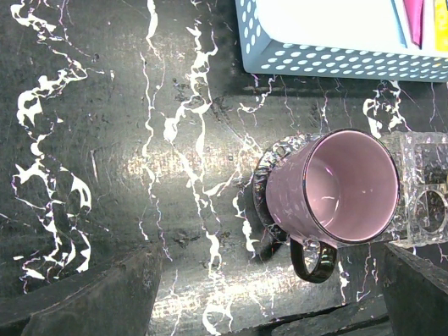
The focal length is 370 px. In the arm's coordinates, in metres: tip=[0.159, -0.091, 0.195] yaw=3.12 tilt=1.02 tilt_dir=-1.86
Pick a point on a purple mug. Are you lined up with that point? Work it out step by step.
Purple mug: at (332, 186)
Where the gripper would land, going straight down: (186, 244)
Gap right in the picture ~ 0.142 m
Gap up in the picture ~ 0.058 m
Picture right, in the arm's axes = (cos(yaw), sin(yaw)) = (cos(3.12), sin(3.12)) = (-1.000, 0.022)
Picture up, in the arm's axes = (-sin(yaw), cos(yaw)) = (-0.022, -1.000)
Move = gap right * picture right + gap up * picture up = 0.142 * (-1.000, 0.022) + 0.058 * (-0.022, -1.000) = (-0.143, -0.055) m
Target = tip + move = (0.159, -0.091) + (-0.143, -0.055) = (0.016, -0.146) m
Length of the move = sqrt((-0.143)**2 + (-0.055)**2) = 0.153 m
Lined up (within 0.02 m)? 0.153 >= 0.02, so no
